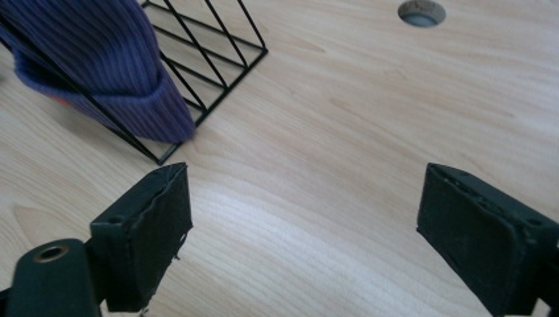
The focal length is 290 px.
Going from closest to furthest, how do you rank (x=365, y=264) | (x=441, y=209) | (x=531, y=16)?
(x=441, y=209) < (x=365, y=264) < (x=531, y=16)

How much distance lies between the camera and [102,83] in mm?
204

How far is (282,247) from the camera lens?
20.2 centimetres

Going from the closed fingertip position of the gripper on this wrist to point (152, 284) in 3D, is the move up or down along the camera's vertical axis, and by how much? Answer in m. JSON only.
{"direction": "down", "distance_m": 0.024}

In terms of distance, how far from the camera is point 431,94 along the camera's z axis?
0.836ft

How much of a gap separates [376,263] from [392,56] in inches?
7.81

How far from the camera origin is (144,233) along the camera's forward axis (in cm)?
6.8

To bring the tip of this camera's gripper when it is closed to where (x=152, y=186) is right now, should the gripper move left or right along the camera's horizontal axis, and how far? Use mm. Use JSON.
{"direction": "left", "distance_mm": 44}

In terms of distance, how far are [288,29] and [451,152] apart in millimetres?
205

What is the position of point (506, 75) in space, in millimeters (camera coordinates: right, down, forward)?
(208, -76, 258)

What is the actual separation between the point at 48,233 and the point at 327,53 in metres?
0.291

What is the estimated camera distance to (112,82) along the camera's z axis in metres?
0.202

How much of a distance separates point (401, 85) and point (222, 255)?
214 mm

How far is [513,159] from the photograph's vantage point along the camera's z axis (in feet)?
0.720

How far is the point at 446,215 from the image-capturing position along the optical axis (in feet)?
0.270

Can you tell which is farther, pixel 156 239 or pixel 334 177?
pixel 334 177

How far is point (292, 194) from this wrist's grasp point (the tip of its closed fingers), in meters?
0.110

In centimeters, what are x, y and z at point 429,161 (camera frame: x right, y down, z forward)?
(11.9, 0.2, 22.4)

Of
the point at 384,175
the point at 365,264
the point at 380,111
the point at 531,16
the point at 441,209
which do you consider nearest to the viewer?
the point at 441,209

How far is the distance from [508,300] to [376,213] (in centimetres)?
14.6

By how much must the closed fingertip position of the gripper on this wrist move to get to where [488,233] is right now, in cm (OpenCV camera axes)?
(4.1, 1.0, -4.4)

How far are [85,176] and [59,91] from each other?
0.072m

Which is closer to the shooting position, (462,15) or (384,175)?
(384,175)

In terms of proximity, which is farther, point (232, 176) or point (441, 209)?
point (232, 176)

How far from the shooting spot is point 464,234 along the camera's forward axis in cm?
7.6

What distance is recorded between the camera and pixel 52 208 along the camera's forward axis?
0.233 meters

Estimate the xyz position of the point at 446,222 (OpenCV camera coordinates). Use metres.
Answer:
(0.049, 0.018, 0.083)
